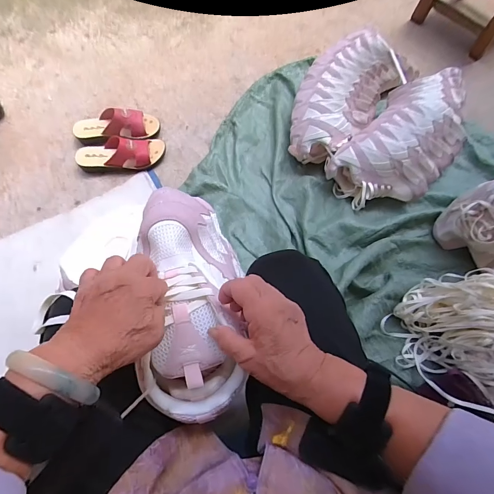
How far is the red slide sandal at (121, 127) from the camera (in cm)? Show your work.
Endpoints: (72, 129), (159, 121)
Physical span ≈ 24.3 cm
Span in pixels = √((159 − 72)² + (129 − 121)²) = 87 px
Focal length ≈ 330 px
Distance from the camera = focal length × physical span ÷ span in pixels = 330 × 24.3 ÷ 87 = 92.2 cm
